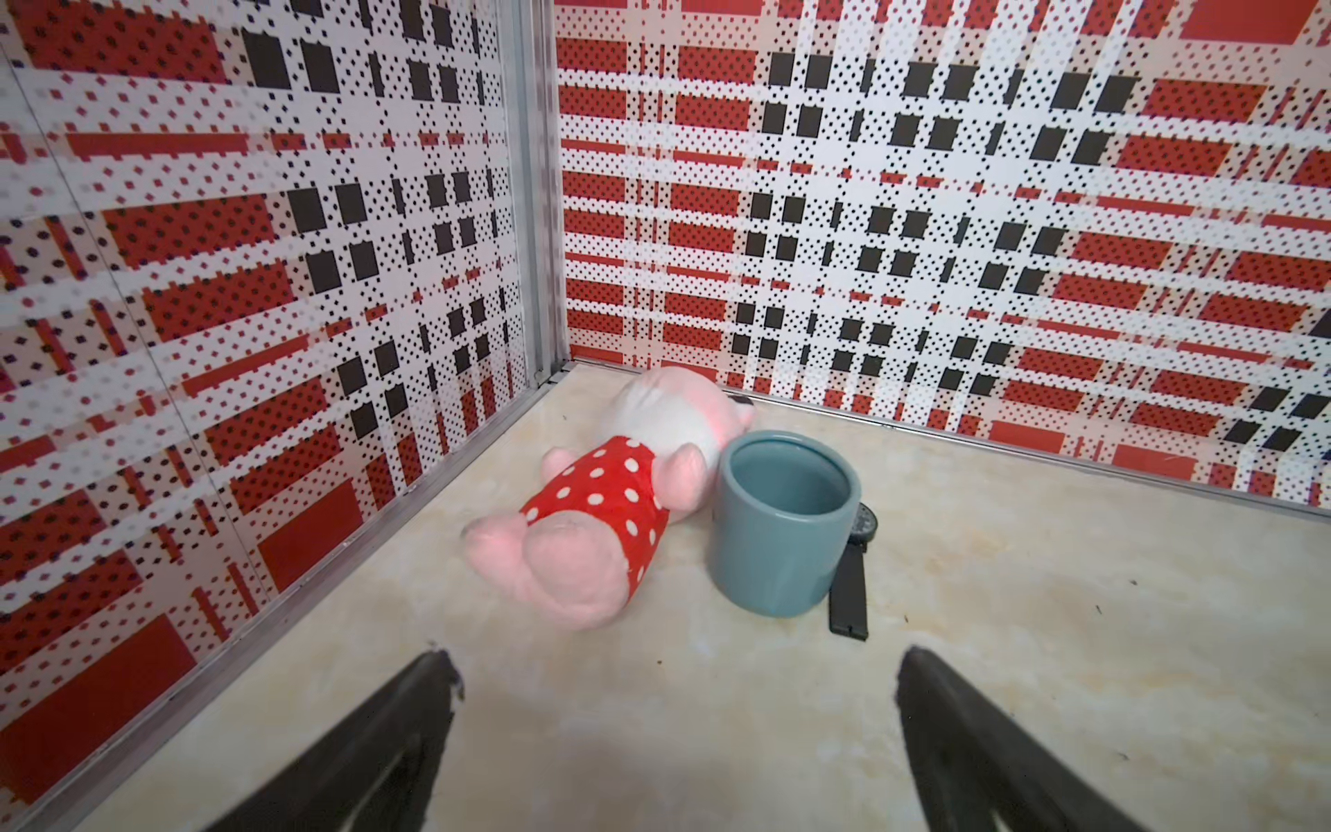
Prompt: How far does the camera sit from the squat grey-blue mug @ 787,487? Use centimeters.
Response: 29.3 cm

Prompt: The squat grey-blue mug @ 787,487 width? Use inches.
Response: 2.8 in

